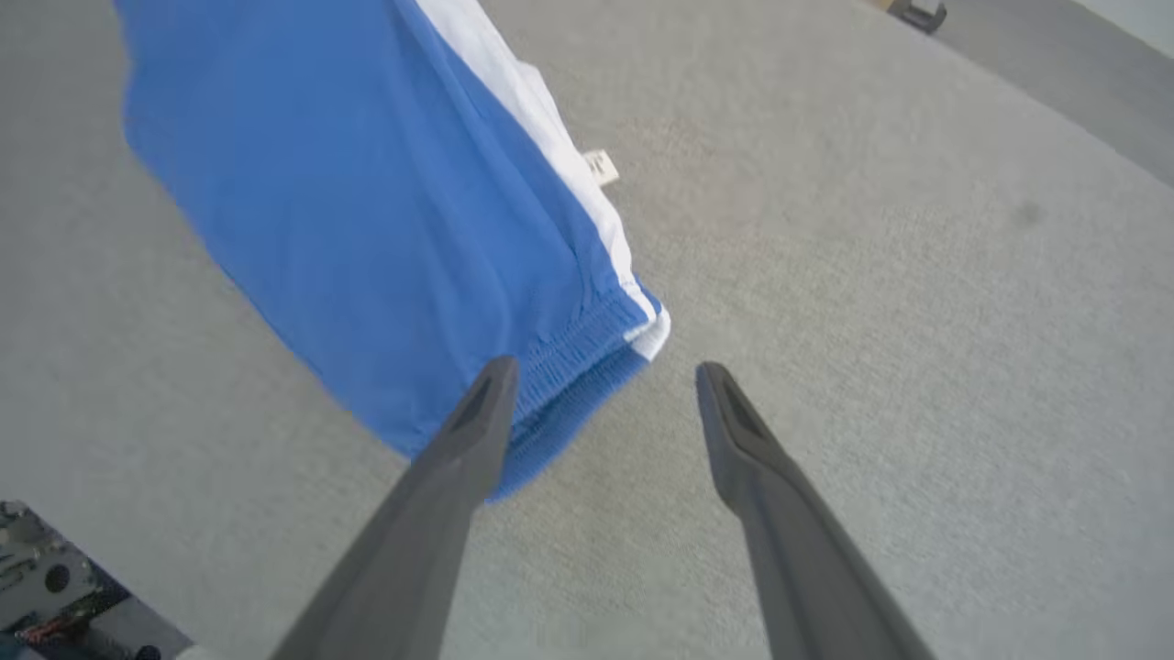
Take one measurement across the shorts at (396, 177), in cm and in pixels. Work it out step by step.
Actual span: about 16.6 cm
Edge pixels: (250, 300), (531, 65)
Apparent span = sqrt((531 - 250)^2 + (300 - 65)^2) = 366 px
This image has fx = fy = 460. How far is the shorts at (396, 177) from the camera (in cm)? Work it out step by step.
Distance from the camera = focal length * actual span / apparent span = 460 * 16.6 / 366 = 20.9 cm
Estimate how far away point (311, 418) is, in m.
0.20
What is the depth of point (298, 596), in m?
0.19
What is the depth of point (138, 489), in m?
0.20
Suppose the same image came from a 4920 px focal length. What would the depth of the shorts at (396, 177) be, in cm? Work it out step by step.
Distance from the camera = focal length * actual span / apparent span = 4920 * 16.6 / 366 = 223.1 cm
